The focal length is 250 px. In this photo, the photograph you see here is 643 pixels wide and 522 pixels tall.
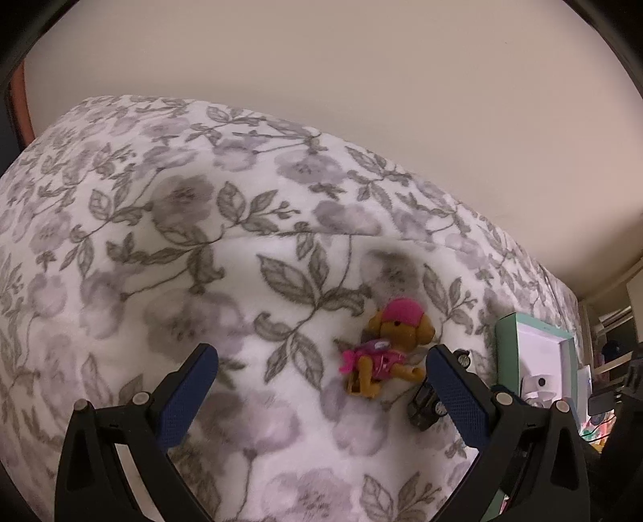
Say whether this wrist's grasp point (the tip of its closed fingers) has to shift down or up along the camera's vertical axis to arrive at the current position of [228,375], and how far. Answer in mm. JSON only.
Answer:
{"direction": "down", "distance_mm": 30}

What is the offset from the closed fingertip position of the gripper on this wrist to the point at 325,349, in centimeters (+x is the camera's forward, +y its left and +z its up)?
(3.9, -0.4, -1.7)

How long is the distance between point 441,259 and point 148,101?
0.500m

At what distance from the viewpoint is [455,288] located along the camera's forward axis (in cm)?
23.1

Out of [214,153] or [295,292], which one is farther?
[214,153]

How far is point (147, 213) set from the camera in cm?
17.7

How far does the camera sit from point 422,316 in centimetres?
16.3

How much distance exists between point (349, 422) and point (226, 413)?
83mm

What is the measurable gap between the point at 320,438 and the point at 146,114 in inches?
17.77

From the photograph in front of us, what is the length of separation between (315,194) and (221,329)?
15.4 centimetres

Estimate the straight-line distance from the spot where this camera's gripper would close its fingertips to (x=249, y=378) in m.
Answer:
0.058

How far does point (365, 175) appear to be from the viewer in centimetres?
27.1

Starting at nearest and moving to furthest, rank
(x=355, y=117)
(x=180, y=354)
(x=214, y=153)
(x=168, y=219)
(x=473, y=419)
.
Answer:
(x=473, y=419) < (x=180, y=354) < (x=168, y=219) < (x=214, y=153) < (x=355, y=117)

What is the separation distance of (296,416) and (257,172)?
0.222m

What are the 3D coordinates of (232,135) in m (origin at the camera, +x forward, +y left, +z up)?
(0.250, 0.106, 0.170)

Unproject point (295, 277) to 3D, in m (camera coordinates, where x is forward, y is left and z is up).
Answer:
(0.190, 0.019, -0.001)

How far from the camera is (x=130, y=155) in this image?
0.659ft

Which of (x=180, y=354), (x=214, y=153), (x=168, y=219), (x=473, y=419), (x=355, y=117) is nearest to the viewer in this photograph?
(x=473, y=419)

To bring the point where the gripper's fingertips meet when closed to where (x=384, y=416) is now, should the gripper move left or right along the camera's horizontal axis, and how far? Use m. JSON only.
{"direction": "right", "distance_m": 0.047}

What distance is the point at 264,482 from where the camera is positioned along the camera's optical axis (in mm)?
115

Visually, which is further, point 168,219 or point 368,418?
point 168,219

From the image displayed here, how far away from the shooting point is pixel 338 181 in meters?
0.254

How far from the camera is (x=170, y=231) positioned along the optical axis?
0.580 feet

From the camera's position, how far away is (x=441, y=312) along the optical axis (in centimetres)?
21.2

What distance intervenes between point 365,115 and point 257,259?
9.56 inches

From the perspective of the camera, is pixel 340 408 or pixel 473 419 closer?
pixel 473 419

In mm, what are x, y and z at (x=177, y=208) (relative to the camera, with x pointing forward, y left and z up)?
(188, 127, 61)
